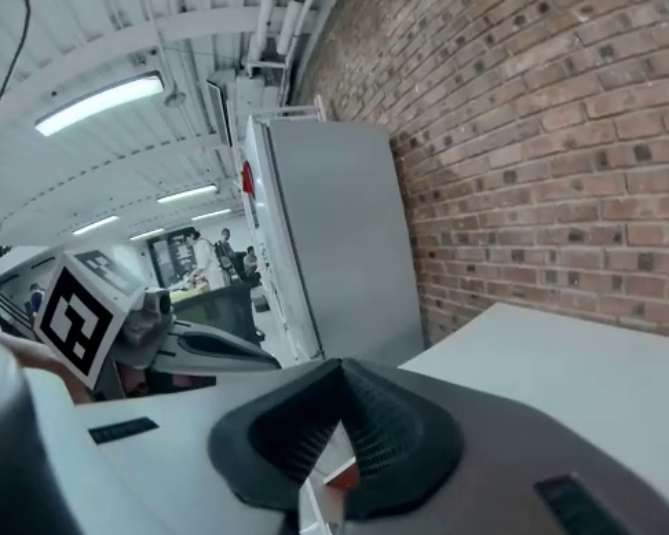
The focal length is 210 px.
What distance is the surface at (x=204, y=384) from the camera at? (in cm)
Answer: 12.8 cm, roughly.
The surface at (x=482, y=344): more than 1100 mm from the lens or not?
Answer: Nope
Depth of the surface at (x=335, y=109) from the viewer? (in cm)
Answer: The camera is 120.5 cm from the surface at (x=335, y=109).
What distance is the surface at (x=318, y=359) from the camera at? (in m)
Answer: That's 0.723 m.
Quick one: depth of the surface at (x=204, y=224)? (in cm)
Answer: About 370.3 cm.
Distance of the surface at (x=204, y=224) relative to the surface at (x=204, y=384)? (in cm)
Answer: Around 443.9 cm.
